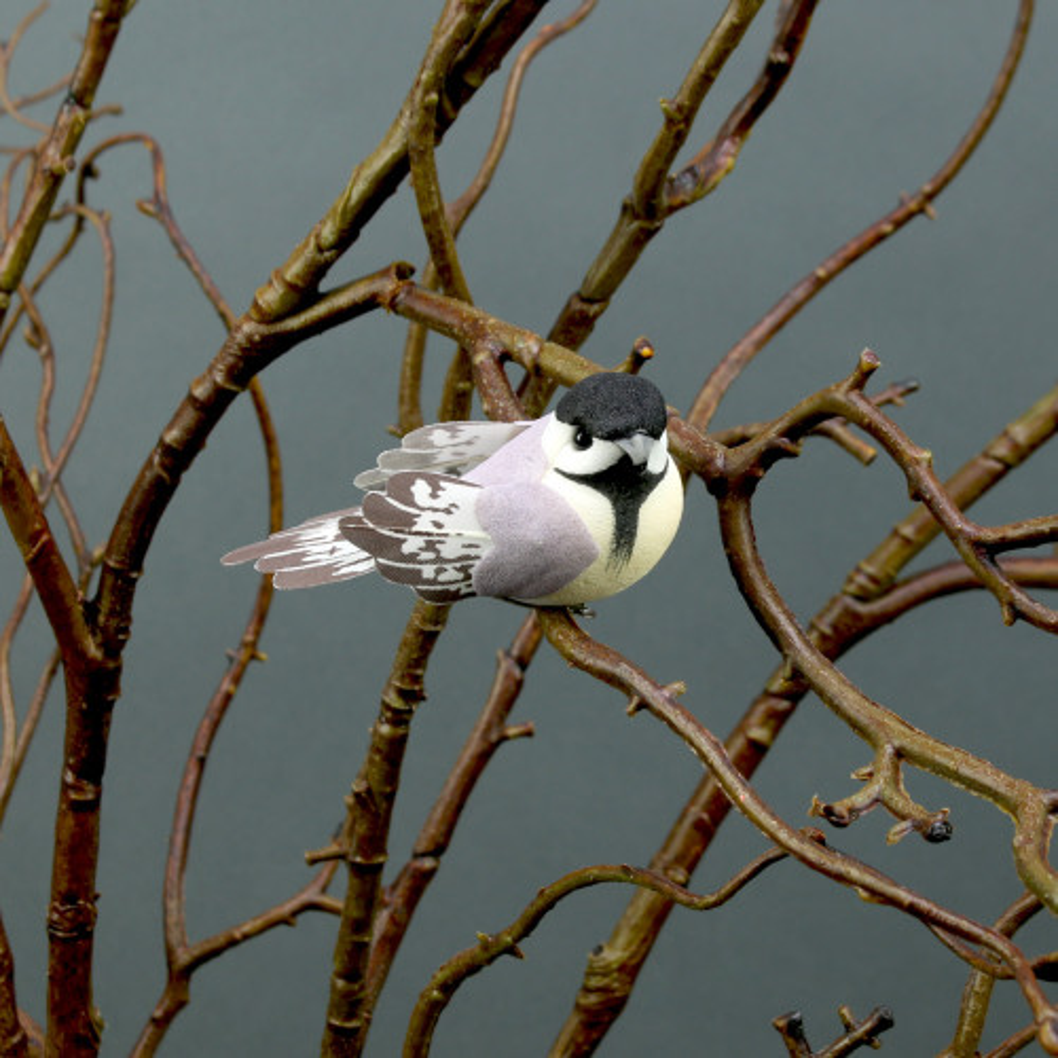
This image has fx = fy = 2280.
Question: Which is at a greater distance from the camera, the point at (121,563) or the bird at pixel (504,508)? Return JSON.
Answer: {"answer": "point at (121,563)"}

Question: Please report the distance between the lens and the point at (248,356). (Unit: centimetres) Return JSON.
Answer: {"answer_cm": 59.5}

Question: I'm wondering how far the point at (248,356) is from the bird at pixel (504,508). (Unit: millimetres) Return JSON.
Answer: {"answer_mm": 129}

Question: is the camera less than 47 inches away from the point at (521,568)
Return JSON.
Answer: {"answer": true}

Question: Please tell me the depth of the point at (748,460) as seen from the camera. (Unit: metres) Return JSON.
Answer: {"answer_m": 0.468}

